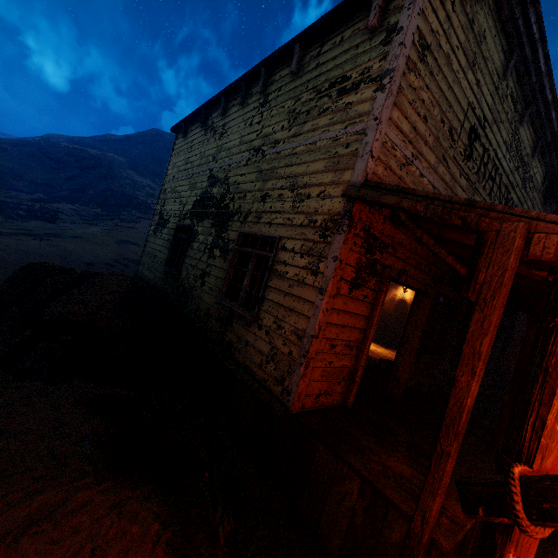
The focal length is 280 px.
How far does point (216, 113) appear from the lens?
8406mm

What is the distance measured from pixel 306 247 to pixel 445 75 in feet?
11.6

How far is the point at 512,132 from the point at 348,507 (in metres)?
8.47

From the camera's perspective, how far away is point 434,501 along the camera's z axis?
2234mm

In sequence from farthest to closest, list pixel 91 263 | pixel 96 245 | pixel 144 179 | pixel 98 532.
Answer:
pixel 144 179 > pixel 96 245 > pixel 91 263 > pixel 98 532

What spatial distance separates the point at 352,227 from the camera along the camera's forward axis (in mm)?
3742

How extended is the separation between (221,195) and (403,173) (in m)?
4.31

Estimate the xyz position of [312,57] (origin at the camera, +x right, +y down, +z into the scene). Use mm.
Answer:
(623, -4116, 5176)

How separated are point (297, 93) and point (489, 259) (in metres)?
4.69

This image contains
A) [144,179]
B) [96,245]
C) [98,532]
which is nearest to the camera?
[98,532]

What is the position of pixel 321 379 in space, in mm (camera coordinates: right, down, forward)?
(609, 1449, 4016)

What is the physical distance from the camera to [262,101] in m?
6.30

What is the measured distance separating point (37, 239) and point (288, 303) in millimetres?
17412

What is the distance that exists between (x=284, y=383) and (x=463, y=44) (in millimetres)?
6092

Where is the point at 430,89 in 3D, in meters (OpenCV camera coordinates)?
(2.30, -2.88, 4.24)

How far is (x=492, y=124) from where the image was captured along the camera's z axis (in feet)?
19.2

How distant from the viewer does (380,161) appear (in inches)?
153

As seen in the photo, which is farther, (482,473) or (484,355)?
(482,473)

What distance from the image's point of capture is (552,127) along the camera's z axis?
24.9ft

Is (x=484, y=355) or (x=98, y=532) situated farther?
(x=98, y=532)

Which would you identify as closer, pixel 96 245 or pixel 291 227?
pixel 291 227

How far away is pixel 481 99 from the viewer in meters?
5.35

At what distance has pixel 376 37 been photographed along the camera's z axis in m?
4.06
